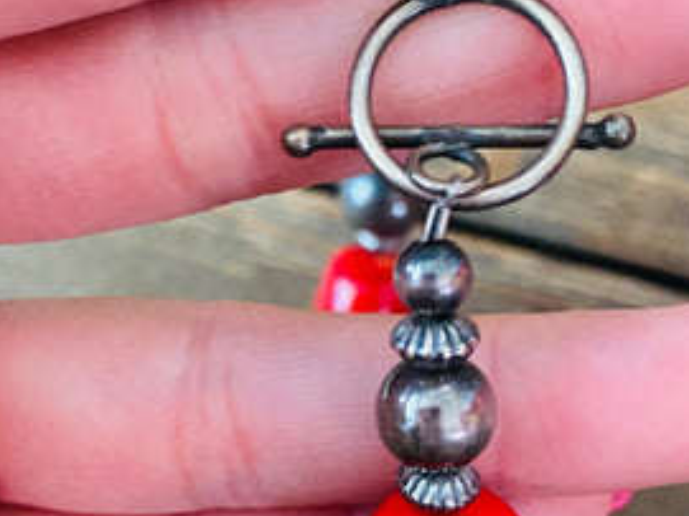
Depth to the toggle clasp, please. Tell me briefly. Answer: The toggle clasp is at a depth of 7.5 in.
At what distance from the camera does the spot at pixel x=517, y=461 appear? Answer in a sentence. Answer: The distance between the lens and the spot at pixel x=517, y=461 is 8.1 in.
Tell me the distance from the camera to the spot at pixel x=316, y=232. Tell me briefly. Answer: The spot at pixel x=316, y=232 sits 10.3 in from the camera.
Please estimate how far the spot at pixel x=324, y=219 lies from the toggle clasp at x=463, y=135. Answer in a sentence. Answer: The spot at pixel x=324, y=219 and the toggle clasp at x=463, y=135 sit about 2.8 in from each other.
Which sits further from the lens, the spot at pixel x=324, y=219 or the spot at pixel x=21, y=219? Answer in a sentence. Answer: Of the spot at pixel x=21, y=219 and the spot at pixel x=324, y=219, the one farther from the camera is the spot at pixel x=324, y=219.
